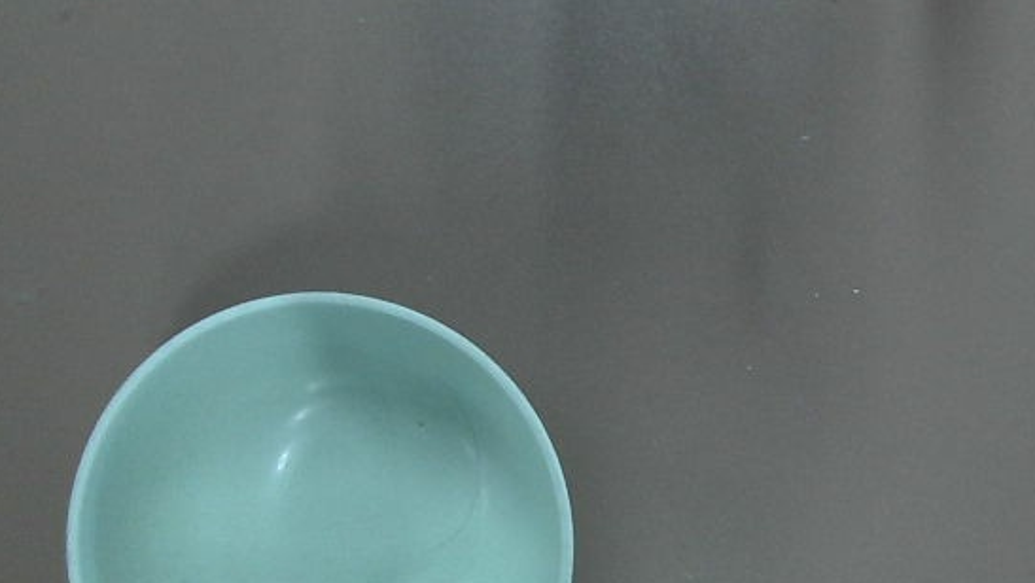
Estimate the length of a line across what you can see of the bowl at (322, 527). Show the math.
True size ≈ 13.4 cm
Opposite edges: (69, 546), (572, 546)
Size in pixels = 572 - 69 = 503 px
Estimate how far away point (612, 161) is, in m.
0.288
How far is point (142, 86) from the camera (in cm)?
28.8
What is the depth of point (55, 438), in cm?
28.8
